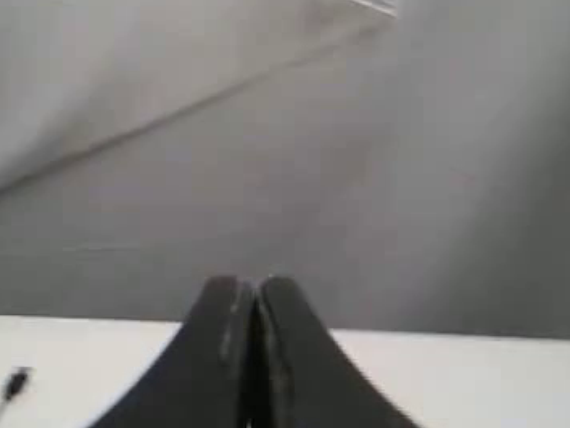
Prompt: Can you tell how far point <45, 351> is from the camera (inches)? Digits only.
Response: 25.3

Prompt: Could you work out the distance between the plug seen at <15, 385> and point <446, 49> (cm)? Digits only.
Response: 60.2

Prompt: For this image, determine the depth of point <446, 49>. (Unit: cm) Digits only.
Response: 92.6

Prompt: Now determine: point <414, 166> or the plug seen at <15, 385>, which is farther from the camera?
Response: point <414, 166>

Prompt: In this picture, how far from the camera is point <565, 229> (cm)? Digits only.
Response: 101.6

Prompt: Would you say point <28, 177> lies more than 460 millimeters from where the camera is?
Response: yes

